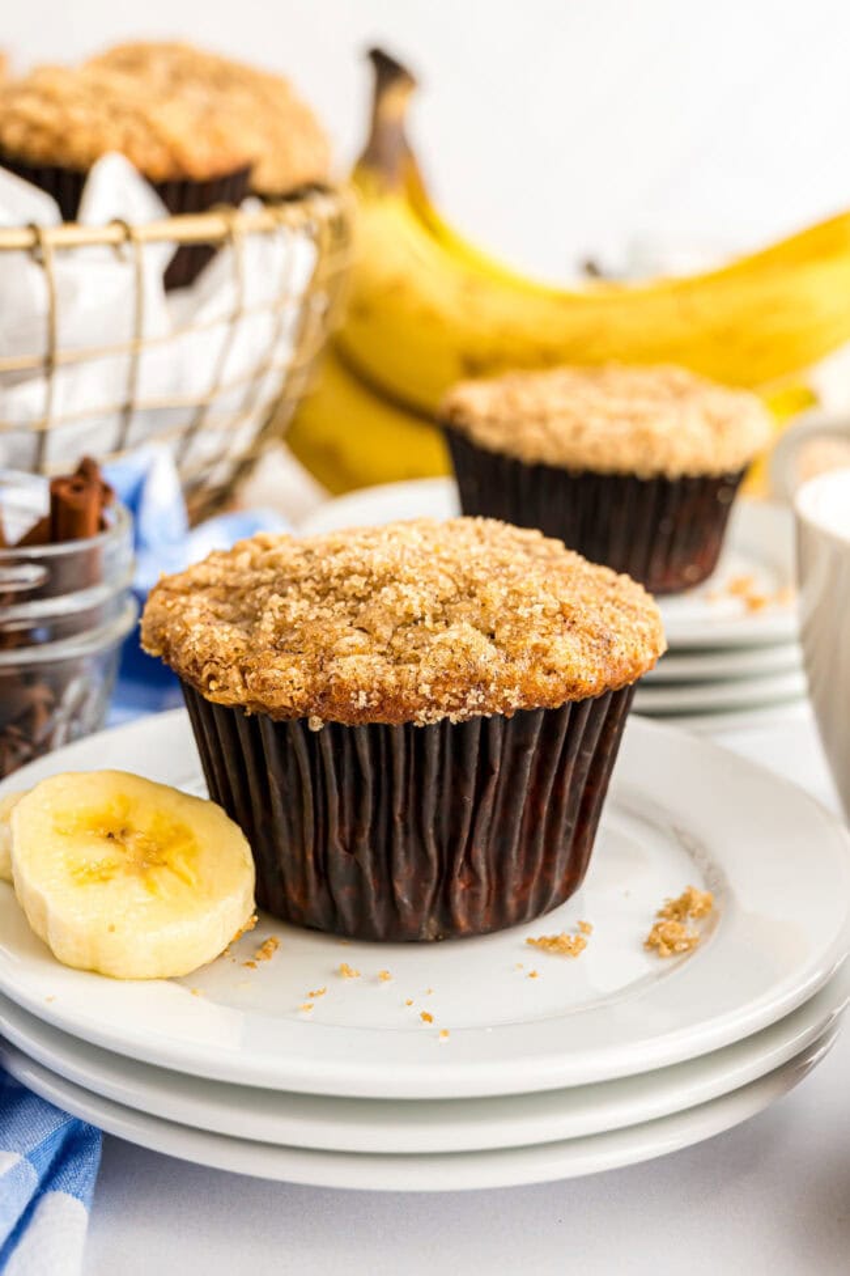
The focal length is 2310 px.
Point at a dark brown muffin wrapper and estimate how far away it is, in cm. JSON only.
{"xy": [415, 814], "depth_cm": 34.2}
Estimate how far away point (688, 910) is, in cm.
34.3
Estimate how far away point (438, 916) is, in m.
0.345
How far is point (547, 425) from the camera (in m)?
0.487
